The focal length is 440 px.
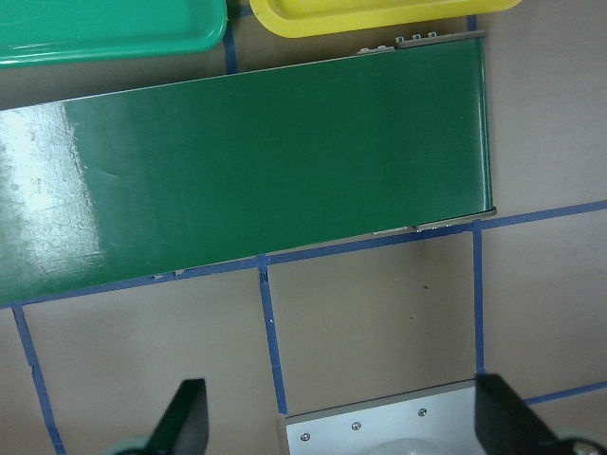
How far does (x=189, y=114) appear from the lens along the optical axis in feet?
1.14

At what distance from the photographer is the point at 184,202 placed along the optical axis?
362 mm

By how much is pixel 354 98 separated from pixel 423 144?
0.07 m

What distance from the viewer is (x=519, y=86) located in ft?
1.48

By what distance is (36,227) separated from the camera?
1.150 ft

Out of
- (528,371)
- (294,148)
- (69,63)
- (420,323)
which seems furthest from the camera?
(528,371)

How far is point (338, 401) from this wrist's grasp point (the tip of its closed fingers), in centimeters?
37.5

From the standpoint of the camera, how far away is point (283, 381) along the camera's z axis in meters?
0.49

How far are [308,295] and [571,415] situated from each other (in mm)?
388

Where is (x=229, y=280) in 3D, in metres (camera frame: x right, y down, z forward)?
(-0.079, 0.054, 0.454)

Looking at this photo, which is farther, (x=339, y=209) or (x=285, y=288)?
(x=285, y=288)

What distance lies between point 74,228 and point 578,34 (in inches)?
20.17

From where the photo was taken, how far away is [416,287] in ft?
1.60

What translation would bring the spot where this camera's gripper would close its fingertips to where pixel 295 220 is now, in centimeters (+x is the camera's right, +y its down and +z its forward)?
(-2.0, -6.4, 21.7)

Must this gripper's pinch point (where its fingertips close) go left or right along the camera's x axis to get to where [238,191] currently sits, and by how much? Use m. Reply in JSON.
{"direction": "left", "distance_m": 0.067}

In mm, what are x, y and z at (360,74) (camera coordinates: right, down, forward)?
(45, -125, 359)

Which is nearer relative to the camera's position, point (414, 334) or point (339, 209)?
point (339, 209)

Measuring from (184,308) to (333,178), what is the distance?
209mm

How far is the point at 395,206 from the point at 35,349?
38.2 cm

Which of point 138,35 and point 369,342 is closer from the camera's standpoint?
point 138,35

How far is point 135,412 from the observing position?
47.4 cm

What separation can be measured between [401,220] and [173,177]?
198 mm

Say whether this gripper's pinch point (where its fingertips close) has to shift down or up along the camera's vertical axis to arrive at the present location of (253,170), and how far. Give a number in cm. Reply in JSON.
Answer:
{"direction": "up", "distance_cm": 10.5}

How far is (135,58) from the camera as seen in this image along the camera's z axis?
1.230 feet

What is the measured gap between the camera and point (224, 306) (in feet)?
1.51

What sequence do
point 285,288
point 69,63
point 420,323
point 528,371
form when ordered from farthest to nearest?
1. point 528,371
2. point 420,323
3. point 285,288
4. point 69,63

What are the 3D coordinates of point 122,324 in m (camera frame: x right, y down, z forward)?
(-0.186, 0.099, 0.449)
